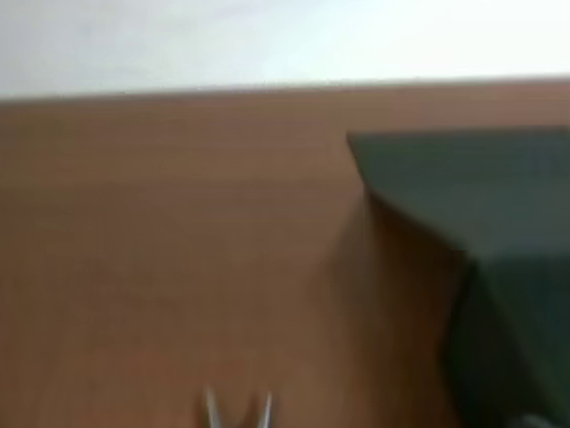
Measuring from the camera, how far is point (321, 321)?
405 millimetres

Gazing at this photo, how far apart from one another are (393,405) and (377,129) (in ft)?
0.959

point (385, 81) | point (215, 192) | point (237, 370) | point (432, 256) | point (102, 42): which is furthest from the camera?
point (385, 81)

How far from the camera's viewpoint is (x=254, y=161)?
0.540 meters

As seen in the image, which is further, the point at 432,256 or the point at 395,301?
the point at 432,256

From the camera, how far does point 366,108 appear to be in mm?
616

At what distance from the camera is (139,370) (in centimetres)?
36.5

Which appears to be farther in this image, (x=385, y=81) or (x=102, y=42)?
(x=385, y=81)

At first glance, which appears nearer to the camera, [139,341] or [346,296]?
[139,341]

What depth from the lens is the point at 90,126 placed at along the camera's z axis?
0.573 meters

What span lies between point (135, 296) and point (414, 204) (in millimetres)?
207

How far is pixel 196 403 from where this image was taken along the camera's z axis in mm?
351

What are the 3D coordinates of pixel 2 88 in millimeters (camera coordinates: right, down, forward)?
(-277, -123, 596)

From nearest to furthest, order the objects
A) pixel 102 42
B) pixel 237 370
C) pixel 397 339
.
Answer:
pixel 237 370
pixel 397 339
pixel 102 42

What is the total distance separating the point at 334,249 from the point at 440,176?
0.129 metres

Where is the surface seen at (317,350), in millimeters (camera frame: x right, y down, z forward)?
(18, 82, 386)

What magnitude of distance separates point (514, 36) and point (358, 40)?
15.2 centimetres

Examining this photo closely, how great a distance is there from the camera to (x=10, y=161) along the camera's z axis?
0.522 metres

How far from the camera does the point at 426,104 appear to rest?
62.7 centimetres

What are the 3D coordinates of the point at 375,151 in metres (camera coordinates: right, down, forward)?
(0.076, -0.053, 0.558)

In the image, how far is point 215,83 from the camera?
628mm

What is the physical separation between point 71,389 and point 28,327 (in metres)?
0.060

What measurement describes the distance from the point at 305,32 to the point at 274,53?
35 mm
